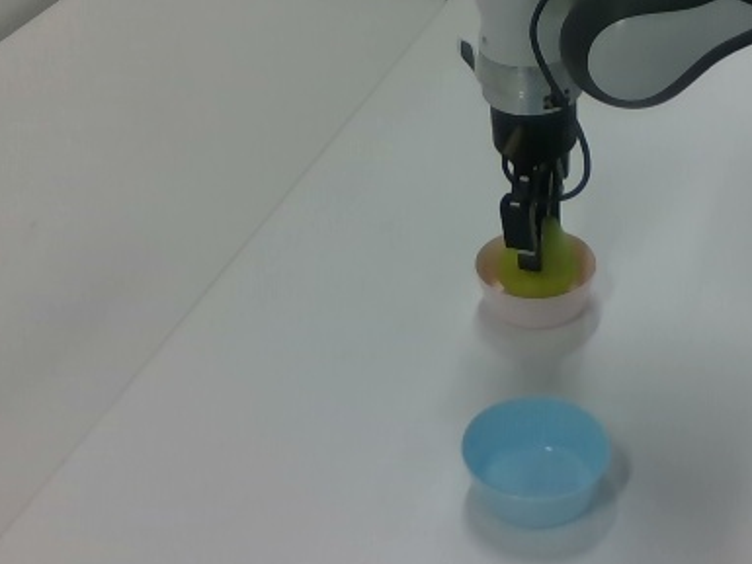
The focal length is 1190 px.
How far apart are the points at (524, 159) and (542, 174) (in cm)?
3.5
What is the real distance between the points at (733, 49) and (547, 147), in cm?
21.2
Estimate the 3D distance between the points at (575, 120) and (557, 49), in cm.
8.8
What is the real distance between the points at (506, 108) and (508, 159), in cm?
5.7
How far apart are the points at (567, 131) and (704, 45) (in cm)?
20.0
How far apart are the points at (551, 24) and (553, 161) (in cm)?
13.2
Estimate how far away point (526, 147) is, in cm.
99.9
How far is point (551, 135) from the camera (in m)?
0.993
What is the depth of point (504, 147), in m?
1.012
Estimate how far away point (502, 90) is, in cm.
96.4
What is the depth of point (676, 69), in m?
0.827
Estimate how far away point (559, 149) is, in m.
1.005
